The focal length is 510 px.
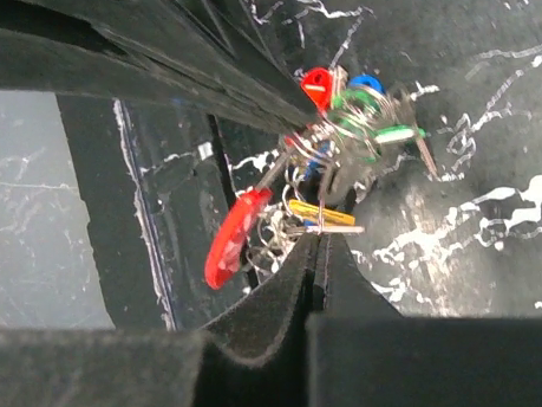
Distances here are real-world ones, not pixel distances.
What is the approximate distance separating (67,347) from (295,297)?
6.1 centimetres

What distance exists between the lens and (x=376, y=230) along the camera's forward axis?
284mm

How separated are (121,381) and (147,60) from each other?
5.40 inches

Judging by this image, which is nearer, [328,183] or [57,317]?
[328,183]

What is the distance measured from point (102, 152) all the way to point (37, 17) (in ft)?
0.816

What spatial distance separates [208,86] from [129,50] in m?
0.025

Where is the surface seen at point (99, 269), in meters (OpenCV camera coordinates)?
(-0.120, 0.046, 0.389)

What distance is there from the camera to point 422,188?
0.885 feet

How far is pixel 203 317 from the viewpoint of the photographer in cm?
35.0

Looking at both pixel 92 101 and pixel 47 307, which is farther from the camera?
pixel 47 307

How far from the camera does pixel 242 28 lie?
7.29 inches

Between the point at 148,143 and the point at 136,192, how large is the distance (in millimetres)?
34

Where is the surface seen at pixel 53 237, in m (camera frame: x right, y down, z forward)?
(-0.160, 0.025, 0.412)

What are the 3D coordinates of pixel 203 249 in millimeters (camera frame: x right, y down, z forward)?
(-42, 29, 347)

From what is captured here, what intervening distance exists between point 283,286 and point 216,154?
0.812ft

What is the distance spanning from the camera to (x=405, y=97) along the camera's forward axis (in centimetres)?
27.0

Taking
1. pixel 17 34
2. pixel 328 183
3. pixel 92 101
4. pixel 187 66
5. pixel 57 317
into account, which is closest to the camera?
pixel 17 34

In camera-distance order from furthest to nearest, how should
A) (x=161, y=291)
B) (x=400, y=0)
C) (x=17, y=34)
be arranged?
(x=161, y=291) > (x=400, y=0) > (x=17, y=34)

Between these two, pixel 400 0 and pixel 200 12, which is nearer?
pixel 200 12

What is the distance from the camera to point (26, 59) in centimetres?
14.2

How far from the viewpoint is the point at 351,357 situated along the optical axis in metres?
0.032

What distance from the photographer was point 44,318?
420mm

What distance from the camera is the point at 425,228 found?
270 millimetres
